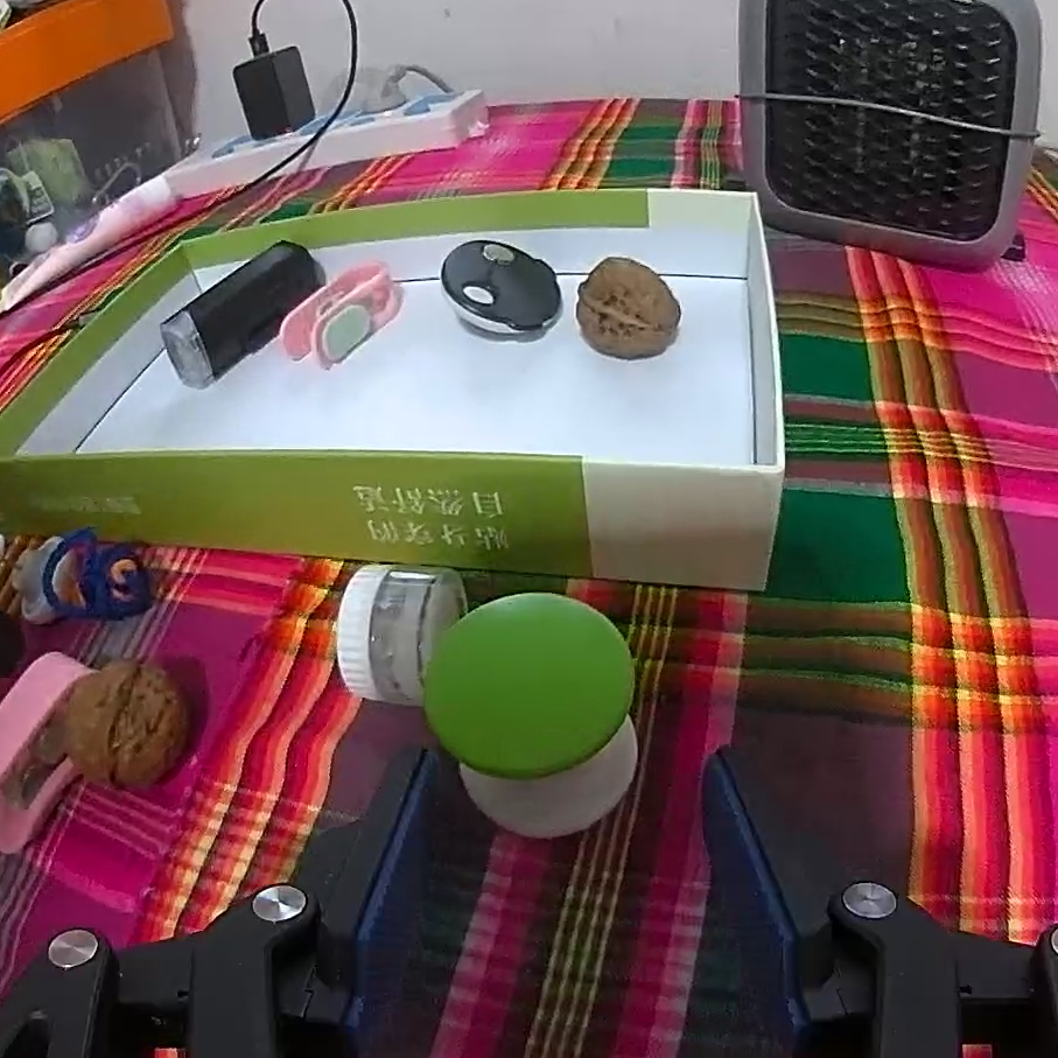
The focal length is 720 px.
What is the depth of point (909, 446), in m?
0.177
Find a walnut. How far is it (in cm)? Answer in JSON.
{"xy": [626, 307], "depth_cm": 19.5}
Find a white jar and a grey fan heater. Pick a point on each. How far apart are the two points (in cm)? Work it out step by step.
White jar: at (397, 633), depth ≈ 12.6 cm
Grey fan heater: at (892, 106), depth ≈ 19.8 cm
Gap in the image plane ≈ 23.5 cm
Depth gap = 19.8 - 12.6 = 7.2 cm
Total distance = sqrt(gap in the image plane^2 + depth gap^2) = sqrt(23.5^2 + 7.2^2) = 24.6 cm
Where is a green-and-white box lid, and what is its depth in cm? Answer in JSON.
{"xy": [385, 503], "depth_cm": 15.0}
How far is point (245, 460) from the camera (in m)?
0.147
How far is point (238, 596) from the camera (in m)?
0.168
